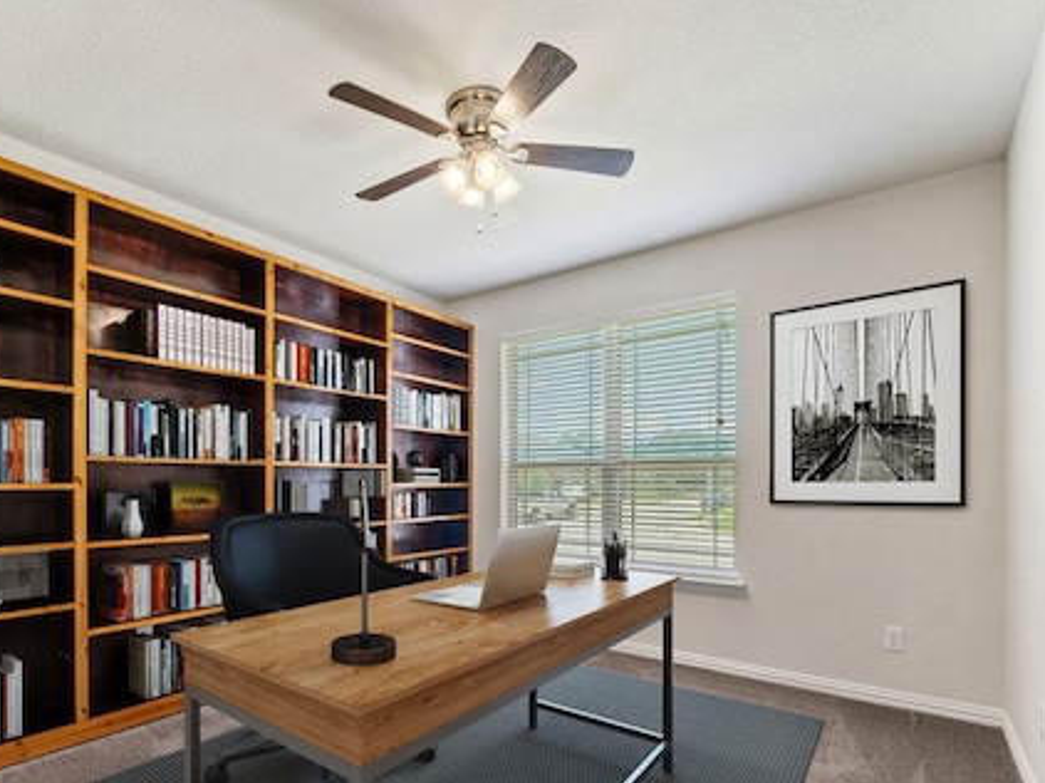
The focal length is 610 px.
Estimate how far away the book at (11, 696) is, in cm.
238.7
